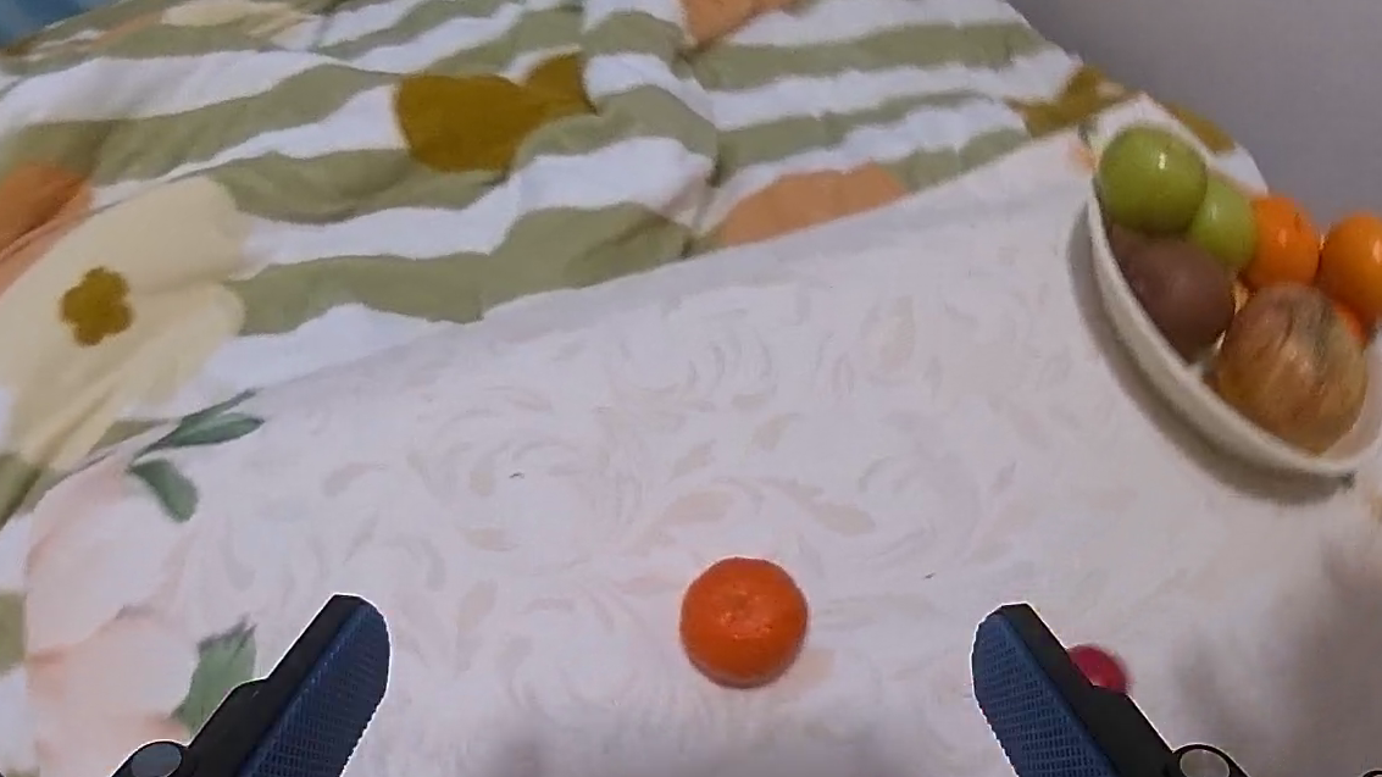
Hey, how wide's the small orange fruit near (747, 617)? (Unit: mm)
35
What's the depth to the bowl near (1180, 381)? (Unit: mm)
247
